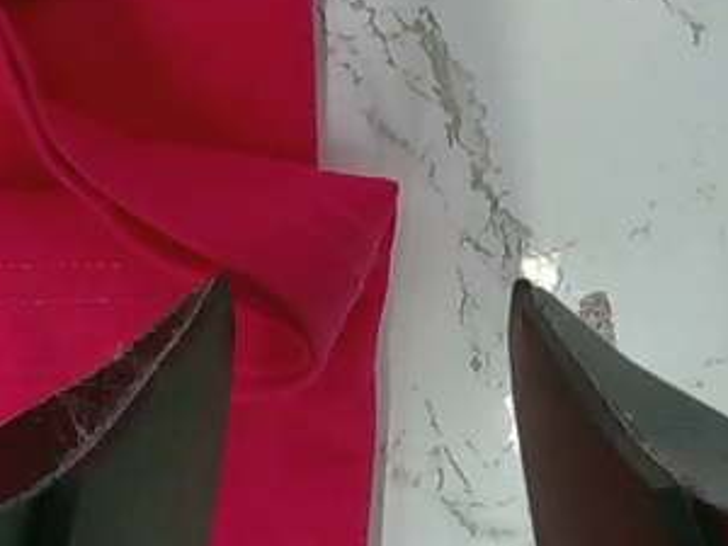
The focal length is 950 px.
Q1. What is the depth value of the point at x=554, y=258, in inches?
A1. 7.7 inches from the camera.

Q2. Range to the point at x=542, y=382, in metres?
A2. Its depth is about 0.121 metres.

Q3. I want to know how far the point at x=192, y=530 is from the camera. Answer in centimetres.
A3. 11.8 centimetres, roughly.

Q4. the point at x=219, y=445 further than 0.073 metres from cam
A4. Yes.

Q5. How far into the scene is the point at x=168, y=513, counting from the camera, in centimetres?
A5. 10.6 centimetres.

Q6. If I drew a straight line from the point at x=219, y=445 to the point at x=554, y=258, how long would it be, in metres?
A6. About 0.088 metres.

